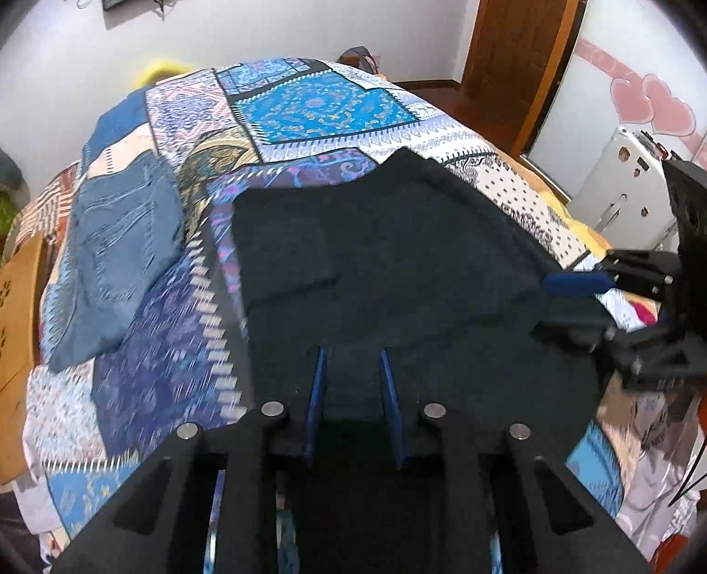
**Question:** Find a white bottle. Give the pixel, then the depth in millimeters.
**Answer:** No white bottle in this image.

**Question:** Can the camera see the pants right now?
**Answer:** Yes.

